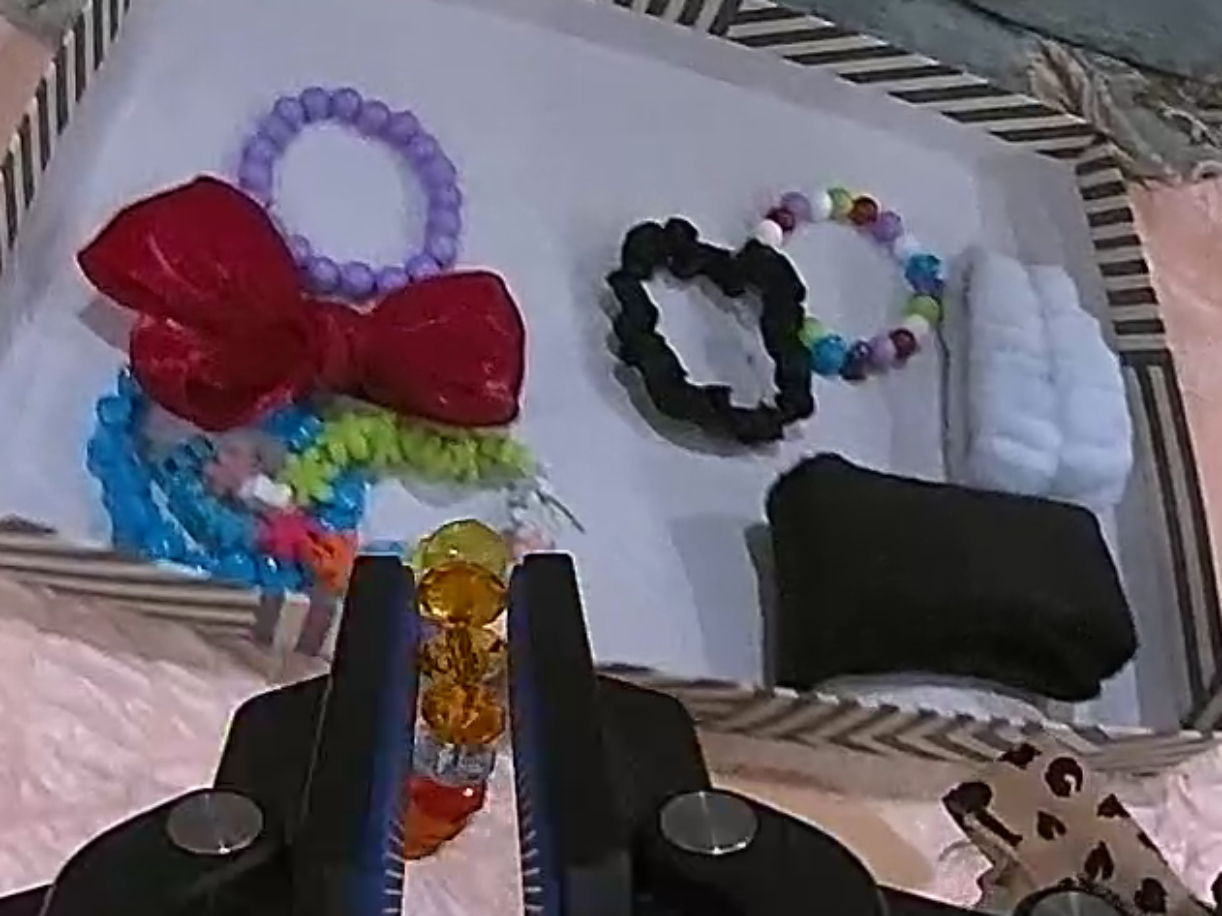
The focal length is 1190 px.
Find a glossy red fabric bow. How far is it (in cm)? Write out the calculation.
Position in the image: (235, 335)
Endpoints: (78, 257), (517, 408)
Span in pixels = √((517 − 78)² + (408 − 257)²) = 464 px
Real span ≈ 11.0 cm
Distance from the camera = focal length × real span / span in pixels = 1190 × 11.0 / 464 = 28.2 cm
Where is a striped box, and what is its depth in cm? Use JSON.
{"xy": [827, 738], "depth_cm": 24.8}
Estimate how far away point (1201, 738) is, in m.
0.245
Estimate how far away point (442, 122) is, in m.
0.344
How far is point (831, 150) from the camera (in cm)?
38.0
